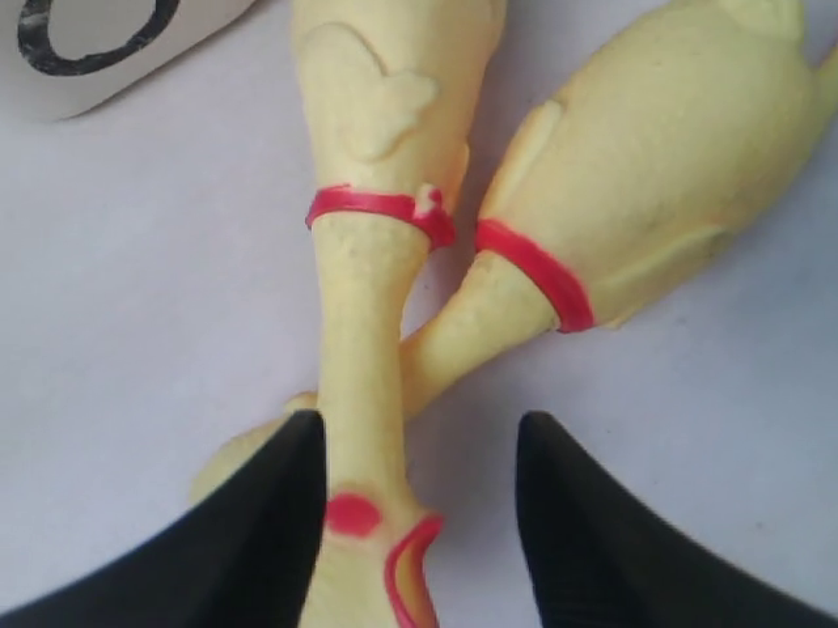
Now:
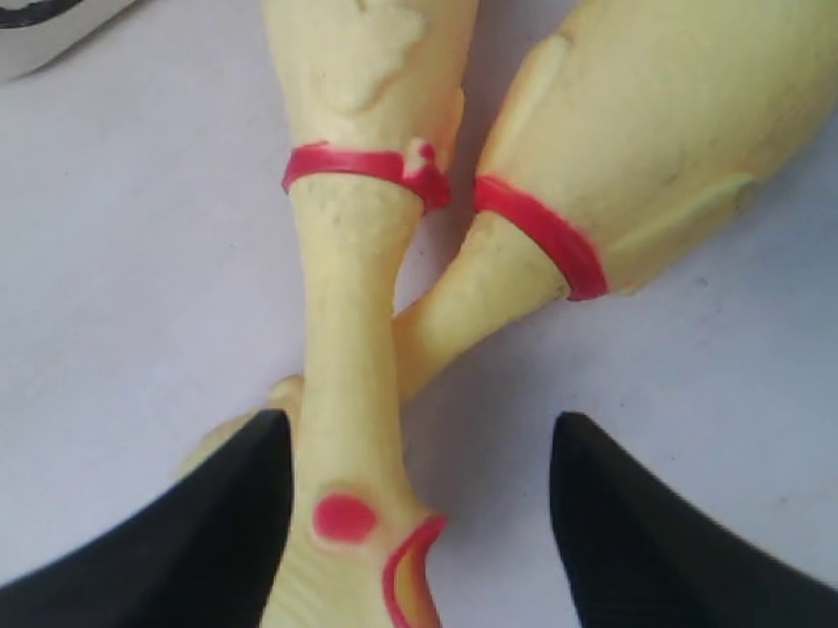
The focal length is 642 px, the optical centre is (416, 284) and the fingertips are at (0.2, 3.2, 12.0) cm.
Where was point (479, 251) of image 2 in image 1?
[479, 285]
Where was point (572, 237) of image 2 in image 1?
[563, 275]
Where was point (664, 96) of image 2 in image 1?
[644, 155]
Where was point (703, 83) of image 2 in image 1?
[678, 145]
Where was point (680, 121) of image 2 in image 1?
[658, 177]
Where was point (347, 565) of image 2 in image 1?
[353, 557]
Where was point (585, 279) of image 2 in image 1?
[574, 313]
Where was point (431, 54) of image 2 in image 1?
[442, 114]
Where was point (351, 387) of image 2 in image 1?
[360, 399]
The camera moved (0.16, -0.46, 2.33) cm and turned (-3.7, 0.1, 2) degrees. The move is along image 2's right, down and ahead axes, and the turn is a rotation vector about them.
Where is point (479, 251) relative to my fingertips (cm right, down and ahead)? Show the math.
In image 1: (479, 285)
Lens distortion: small
With the camera's turn undone = (479, 285) rotated by (3.7, -0.1, -2) degrees = (477, 241)
Disparity in y = 241 − 251 = -10 px
Pixels from centre = 241 − 284 = -43 px
Depth = (focal length × move down − pixels from centre × move ahead) ÷ disparity = (642 × (-0.46) − (-43) × 2.33) ÷ (-10) = (-295.32 − (-100.19)) ÷ (-10) = -195.13 ÷ (-10) = 19.5 cm
Right of the camera = (x − centre x) × depth ÷ focal length = (479 − 416) × 19.5 ÷ 642 = 1.9 cm
Down from the camera = (y − centre y) × depth ÷ focal length = (251 − 284) × 19.5 ÷ 642 = -1.0 cm
Offset = (right, down, depth) − fingertips = (1.9, -1.0, 19.5) − (0.2, 3.2, 12.0) = (1.7, -4.2, 7.5) cm
Between the fingers? no
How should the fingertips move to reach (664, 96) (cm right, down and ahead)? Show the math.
In image 1: (644, 155)
Lens distortion: small
With the camera's turn undone = (644, 155) rotated by (3.7, -0.1, -2) degrees = (641, 103)
Disparity in x = 641 − 664 = -23 px
Pixels from centre = 641 − 416 = 225 px
Depth = (focal length × move right − pixels from centre × move ahead) ÷ disparity = (642 × 0.16 − 225 × 2.33) ÷ (-23) = (102.72 − 524.25) ÷ (-23) = -421.53 ÷ (-23) = 18.3 cm
Right of the camera = (x − centre x) × depth ÷ focal length = (664 − 416) × 18.3 ÷ 642 = 7.1 cm
Down from the camera = (y − centre y) × depth ÷ focal length = (96 − 284) × 18.3 ÷ 642 = -5.4 cm
Offset = (right, down, depth) − fingertips = (7.1, -5.4, 18.3) − (0.2, 3.2, 12.0) = (6.9, -8.6, 6.3) cm
Between the fingers? no
